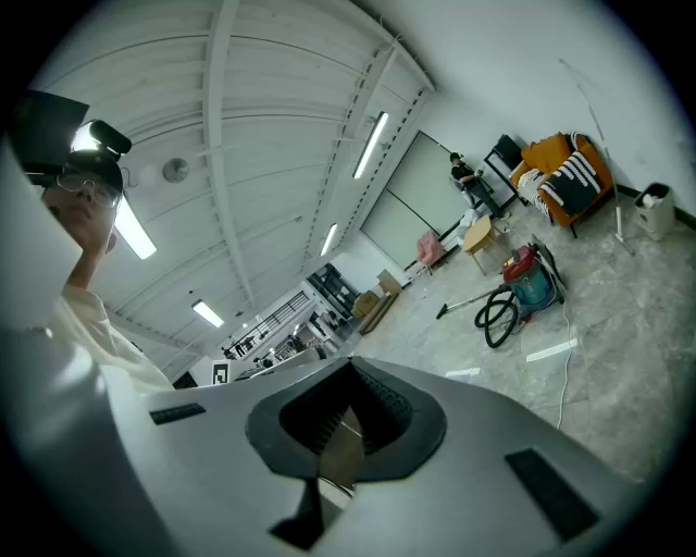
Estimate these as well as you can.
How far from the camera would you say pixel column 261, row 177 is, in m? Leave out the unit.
1.72
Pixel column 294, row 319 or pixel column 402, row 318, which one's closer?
pixel column 402, row 318
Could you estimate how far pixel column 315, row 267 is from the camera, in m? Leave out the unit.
5.26
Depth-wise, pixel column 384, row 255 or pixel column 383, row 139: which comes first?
pixel column 383, row 139
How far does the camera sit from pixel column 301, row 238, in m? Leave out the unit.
3.66
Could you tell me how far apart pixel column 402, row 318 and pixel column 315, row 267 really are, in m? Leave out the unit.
3.17
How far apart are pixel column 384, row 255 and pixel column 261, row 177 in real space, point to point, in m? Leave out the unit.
4.25
